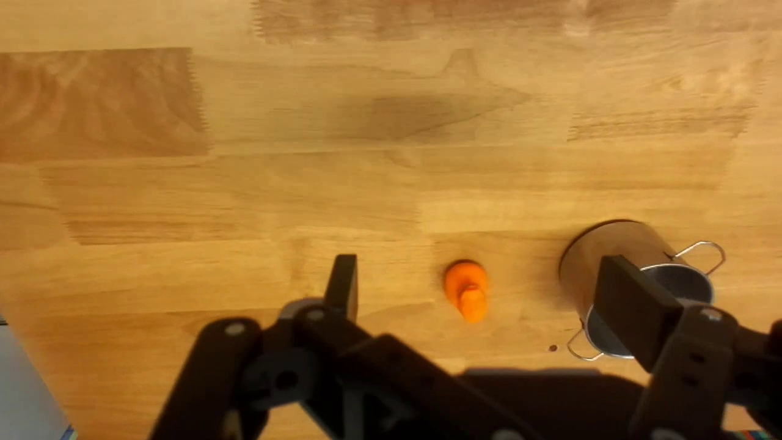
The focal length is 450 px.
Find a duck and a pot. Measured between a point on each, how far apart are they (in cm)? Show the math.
Duck: pixel (466, 283), depth ≈ 37.3 cm
Pot: pixel (586, 263), depth ≈ 35.1 cm
Difference across the image ≈ 9.2 cm
Depth difference = 37.3 - 35.1 = 2.2 cm
Total distance = √(difference across the image² + depth difference²) = √(9.2² + 2.2²) = 9.5 cm
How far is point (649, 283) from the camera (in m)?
0.133
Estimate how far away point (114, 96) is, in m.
0.312
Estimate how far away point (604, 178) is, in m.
0.354
